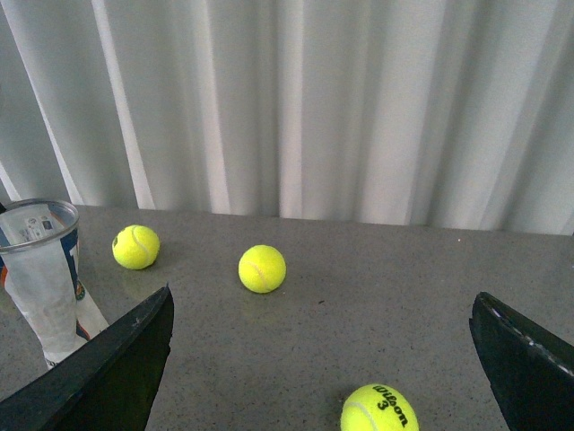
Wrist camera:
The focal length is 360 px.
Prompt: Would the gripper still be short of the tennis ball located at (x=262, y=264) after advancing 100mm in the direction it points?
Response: yep

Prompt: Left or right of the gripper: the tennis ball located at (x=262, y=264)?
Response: left

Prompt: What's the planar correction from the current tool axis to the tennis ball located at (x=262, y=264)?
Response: left: 44mm, down: 234mm

